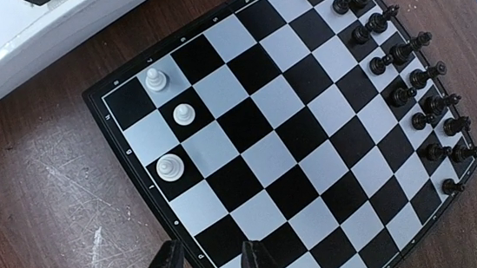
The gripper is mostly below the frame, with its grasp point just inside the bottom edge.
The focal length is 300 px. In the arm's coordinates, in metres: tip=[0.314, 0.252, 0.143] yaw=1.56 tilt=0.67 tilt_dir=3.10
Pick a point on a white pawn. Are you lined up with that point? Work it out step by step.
White pawn: at (169, 165)
Going straight down, the gripper lands at: (209, 213)
Error right in the image ~ -0.027 m
Error up in the image ~ 0.036 m
Image right, in the arm's axes = (cos(yaw), sin(yaw)) = (cos(1.56), sin(1.56)) = (0.011, 1.000)
Image up, in the arm's axes = (-sin(yaw), cos(yaw)) = (-1.000, 0.011)
Move = error right * image right + error up * image up = -0.027 * (0.011, 1.000) + 0.036 * (-1.000, 0.011) = (-0.036, -0.027) m
Target = tip + move = (0.314, 0.252) + (-0.036, -0.027) = (0.278, 0.225) m
Length of the move = sqrt((-0.036)**2 + (-0.027)**2) = 0.045 m
Lined up (within 0.02 m)? 0.045 >= 0.02, so no
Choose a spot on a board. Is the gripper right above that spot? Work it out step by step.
Board: at (304, 165)
Going straight down, the gripper lands at: (209, 213)
Error right in the image ~ 0.073 m
Error up in the image ~ 0.033 m
Image right, in the arm's axes = (cos(yaw), sin(yaw)) = (cos(1.56), sin(1.56)) = (0.011, 1.000)
Image up, in the arm's axes = (-sin(yaw), cos(yaw)) = (-1.000, 0.011)
Move = error right * image right + error up * image up = 0.073 * (0.011, 1.000) + 0.033 * (-1.000, 0.011) = (-0.032, 0.073) m
Target = tip + move = (0.314, 0.252) + (-0.032, 0.073) = (0.282, 0.325) m
Length of the move = sqrt((-0.032)**2 + 0.073**2) = 0.080 m
Lined up (within 0.02 m)? 0.080 >= 0.02, so no
